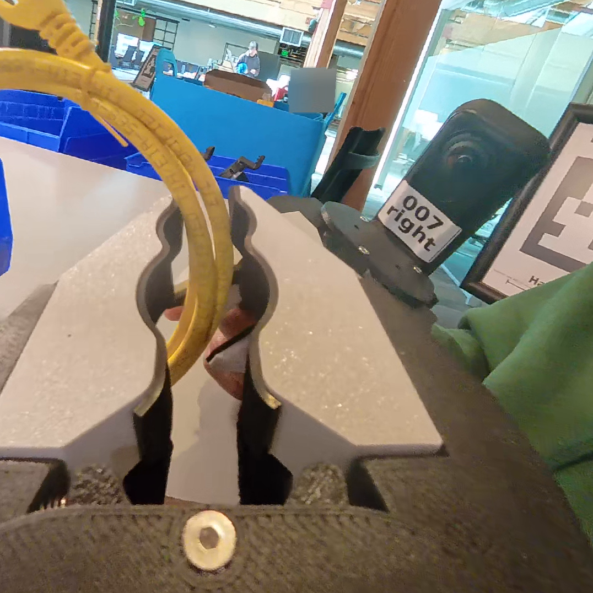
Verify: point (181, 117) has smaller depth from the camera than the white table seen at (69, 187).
nope
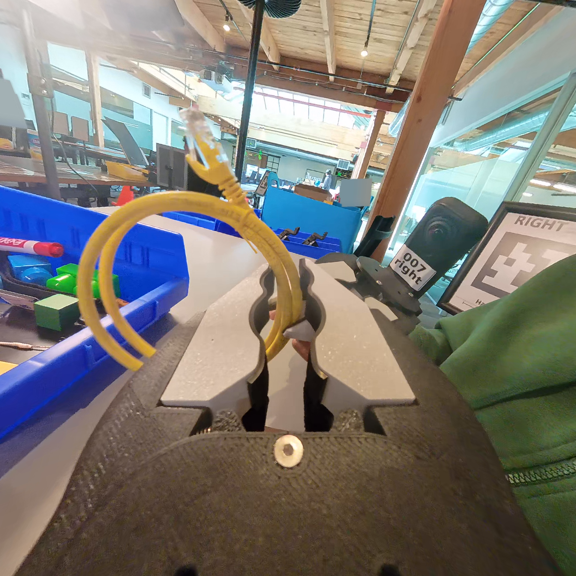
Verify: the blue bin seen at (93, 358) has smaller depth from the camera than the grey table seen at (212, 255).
yep
